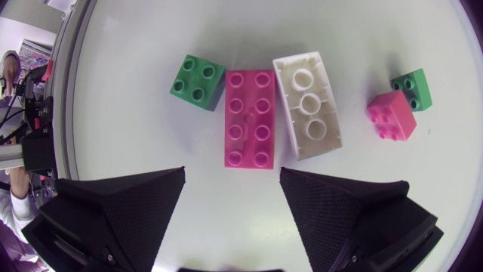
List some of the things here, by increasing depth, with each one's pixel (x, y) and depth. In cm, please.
- white toy brick: [307, 97]; 9.7 cm
- pink toy brick: [250, 94]; 10.3 cm
- green toy brick: [198, 81]; 11.2 cm

